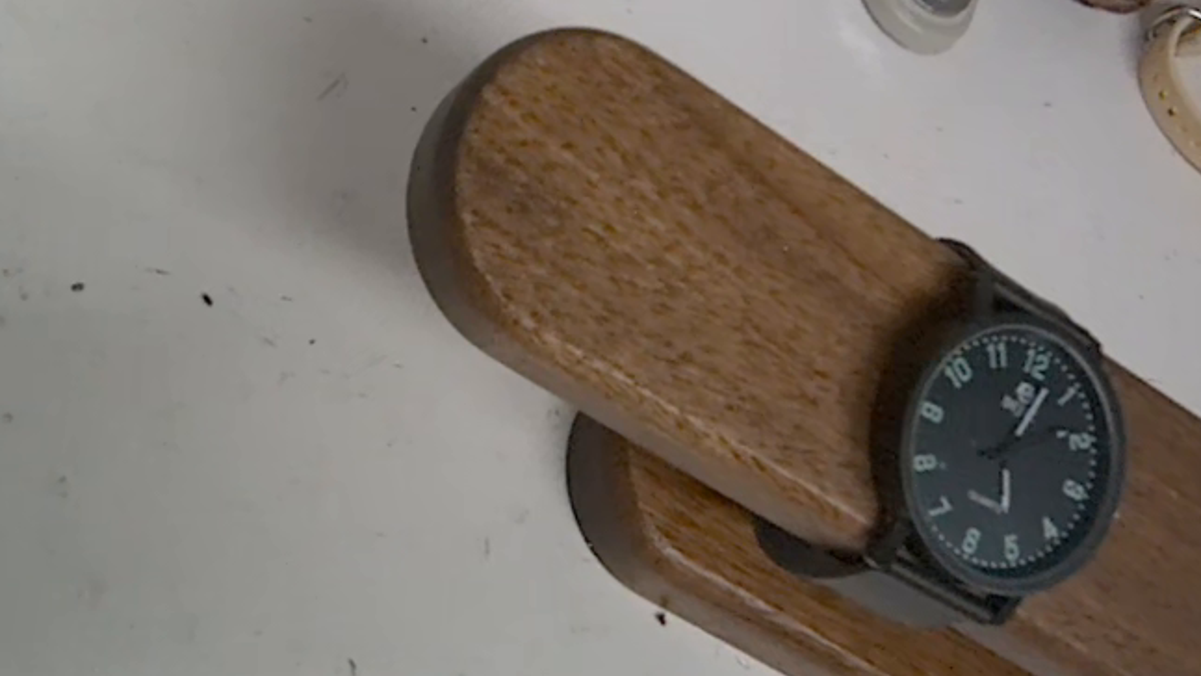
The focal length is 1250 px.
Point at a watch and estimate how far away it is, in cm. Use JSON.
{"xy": [999, 422], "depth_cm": 19.4}
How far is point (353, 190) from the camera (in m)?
0.26
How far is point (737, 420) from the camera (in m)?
0.19
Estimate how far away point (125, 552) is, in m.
0.22
